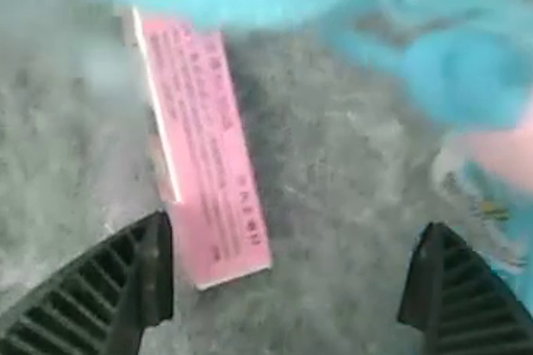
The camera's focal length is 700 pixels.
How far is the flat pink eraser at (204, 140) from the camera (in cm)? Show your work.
Actual size ≈ 1.8 cm
Edge pixels: (153, 153), (242, 132)
Size in the image = √((242 - 153)² + (153 - 132)²) = 91 px
Distance from the camera = focal length · actual size / size in the image = 700 · 1.8 / 91 = 13.8 cm
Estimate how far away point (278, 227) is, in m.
0.149
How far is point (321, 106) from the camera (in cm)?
15.0
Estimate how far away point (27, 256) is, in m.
0.141
